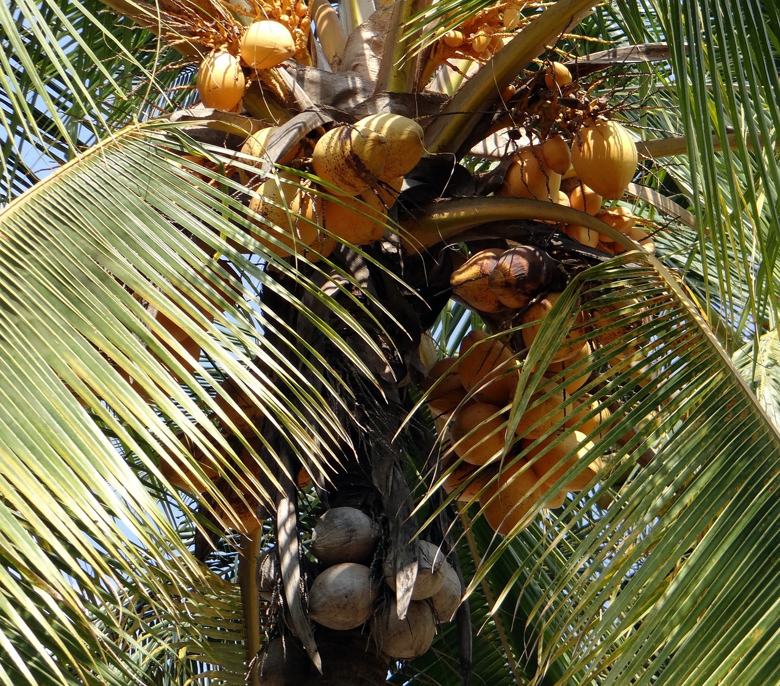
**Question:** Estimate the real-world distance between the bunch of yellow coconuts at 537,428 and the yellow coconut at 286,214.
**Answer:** 3.4 ft

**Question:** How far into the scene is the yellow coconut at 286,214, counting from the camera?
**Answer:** 12.2 ft

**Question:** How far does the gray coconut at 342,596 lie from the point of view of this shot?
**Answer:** 12.9 ft

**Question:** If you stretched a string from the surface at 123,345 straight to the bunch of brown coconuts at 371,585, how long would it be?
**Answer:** 3.7 ft

